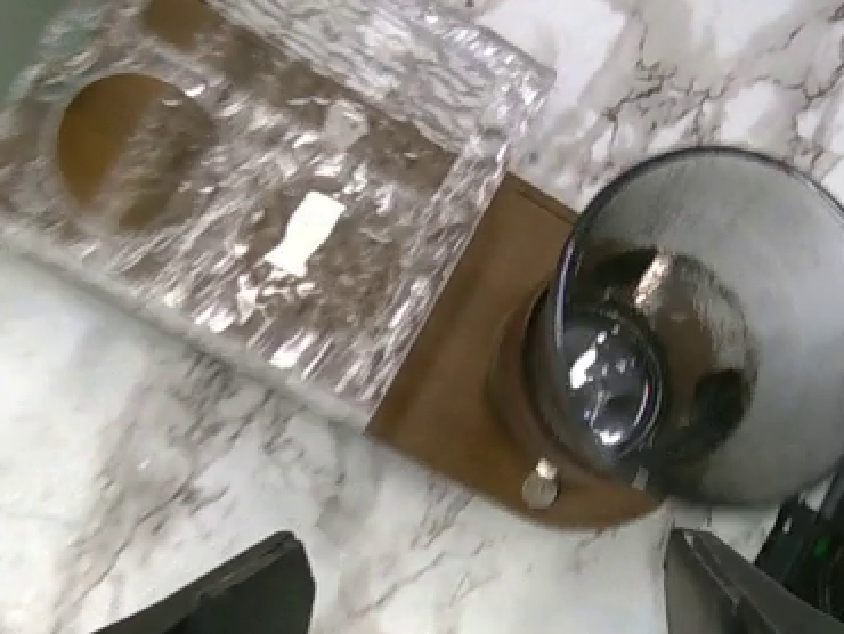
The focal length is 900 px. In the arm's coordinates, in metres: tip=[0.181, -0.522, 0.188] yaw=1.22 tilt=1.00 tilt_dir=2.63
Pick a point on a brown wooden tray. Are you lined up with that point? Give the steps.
Brown wooden tray: pixel (436, 416)
Where the gripper would land if lowered vertically: (386, 541)
Error right in the image ≈ 0.013 m
Error up in the image ≈ 0.041 m
Image right, in the arm's axes = (cos(yaw), sin(yaw)) = (cos(1.22), sin(1.22)) = (0.344, 0.939)
Image up, in the arm's axes = (-sin(yaw), cos(yaw)) = (-0.939, 0.344)
Move = error right × image right + error up × image up = 0.013 × (0.344, 0.939) + 0.041 × (-0.939, 0.344) = (-0.034, 0.026) m
New position = tip + move = (0.181, -0.522) + (-0.034, 0.026) = (0.147, -0.496) m
Length of the move = √((-0.034)² + 0.026²) = 0.043 m
Lined up (within 0.02 m)? 0.043 ≥ 0.02, so no
